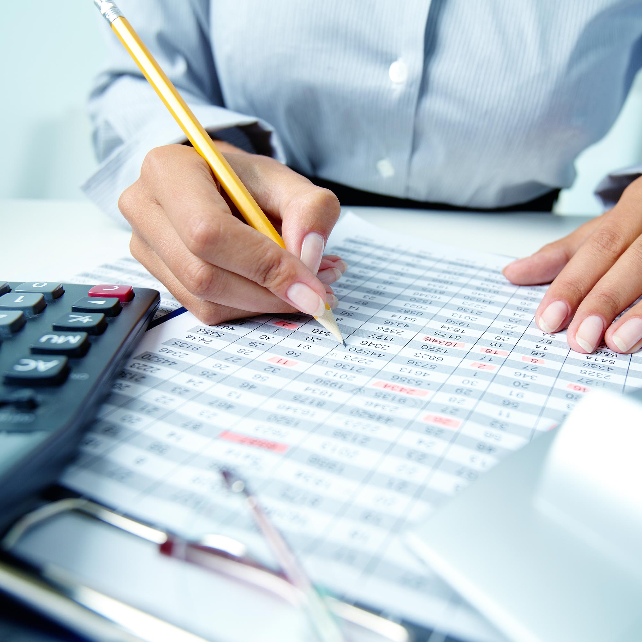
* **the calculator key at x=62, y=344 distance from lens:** 21.9 centimetres
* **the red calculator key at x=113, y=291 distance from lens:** 25.3 centimetres
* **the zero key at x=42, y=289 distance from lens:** 24.8 centimetres
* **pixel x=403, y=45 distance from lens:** 36.3 centimetres
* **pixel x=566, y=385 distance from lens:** 23.1 centimetres
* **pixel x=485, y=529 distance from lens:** 17.4 centimetres
